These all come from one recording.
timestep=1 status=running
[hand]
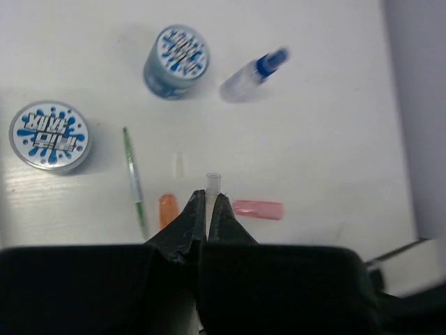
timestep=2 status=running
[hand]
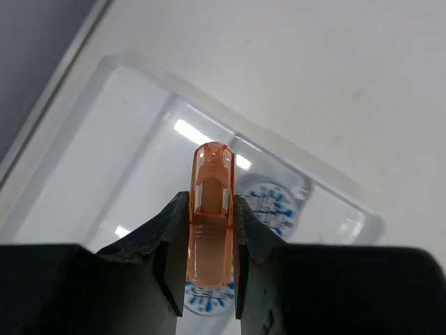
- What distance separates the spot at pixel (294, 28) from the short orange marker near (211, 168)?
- Somewhere around 249 mm.
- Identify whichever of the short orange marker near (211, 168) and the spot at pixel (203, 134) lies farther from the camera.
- The spot at pixel (203, 134), by depth.
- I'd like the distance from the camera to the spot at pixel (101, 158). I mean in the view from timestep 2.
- 316 mm.
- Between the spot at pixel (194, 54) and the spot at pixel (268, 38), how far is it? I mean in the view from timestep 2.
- Roughly 89 mm.
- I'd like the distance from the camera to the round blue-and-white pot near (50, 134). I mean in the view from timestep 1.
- I'd estimate 240 mm.
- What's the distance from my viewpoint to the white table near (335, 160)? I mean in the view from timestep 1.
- The depth is 492 mm.
